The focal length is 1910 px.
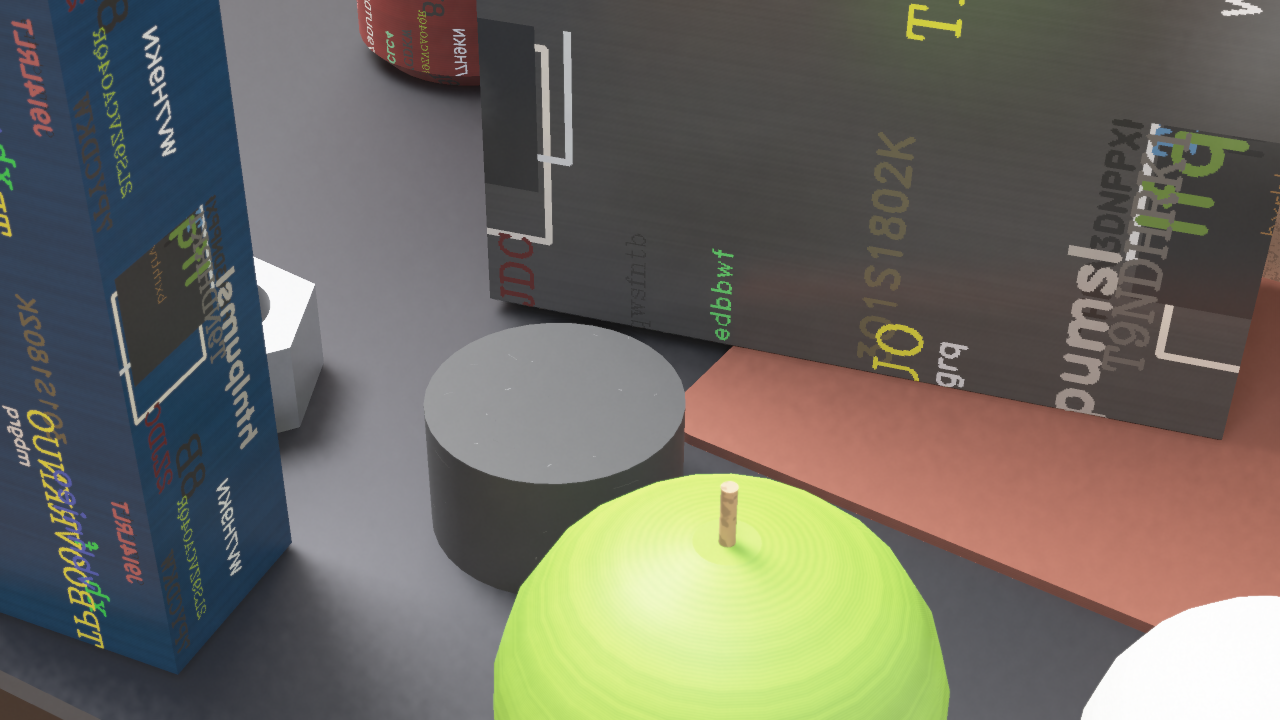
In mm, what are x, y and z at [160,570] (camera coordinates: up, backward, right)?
(-35, -320, -80)

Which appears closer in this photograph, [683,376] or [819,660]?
[819,660]

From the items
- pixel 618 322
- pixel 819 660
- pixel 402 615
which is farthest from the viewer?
pixel 618 322

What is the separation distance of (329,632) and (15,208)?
10.0 centimetres

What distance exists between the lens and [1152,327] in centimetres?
37.4

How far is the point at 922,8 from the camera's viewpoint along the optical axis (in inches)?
13.80

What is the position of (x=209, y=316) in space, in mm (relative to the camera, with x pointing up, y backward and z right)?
(7, -314, -71)

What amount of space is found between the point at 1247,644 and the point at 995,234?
0.126m

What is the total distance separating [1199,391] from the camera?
1.244 ft

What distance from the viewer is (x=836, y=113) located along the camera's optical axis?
0.368 meters

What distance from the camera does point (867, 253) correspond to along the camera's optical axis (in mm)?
385

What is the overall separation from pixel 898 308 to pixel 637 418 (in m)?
0.070

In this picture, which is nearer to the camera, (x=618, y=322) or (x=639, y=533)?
(x=639, y=533)

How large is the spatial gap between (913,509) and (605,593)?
11.6 centimetres

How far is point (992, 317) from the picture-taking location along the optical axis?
38.4 centimetres

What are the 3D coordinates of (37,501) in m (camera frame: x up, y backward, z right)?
(-0.024, -0.322, -0.101)

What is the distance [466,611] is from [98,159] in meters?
0.114

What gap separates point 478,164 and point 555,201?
0.077 m

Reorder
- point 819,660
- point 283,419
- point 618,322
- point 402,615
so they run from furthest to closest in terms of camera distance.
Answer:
1. point 618,322
2. point 283,419
3. point 402,615
4. point 819,660

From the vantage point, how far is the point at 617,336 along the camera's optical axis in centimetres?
37.0

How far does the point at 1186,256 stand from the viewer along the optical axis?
1.191 ft

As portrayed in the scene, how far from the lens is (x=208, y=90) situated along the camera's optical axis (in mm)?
298
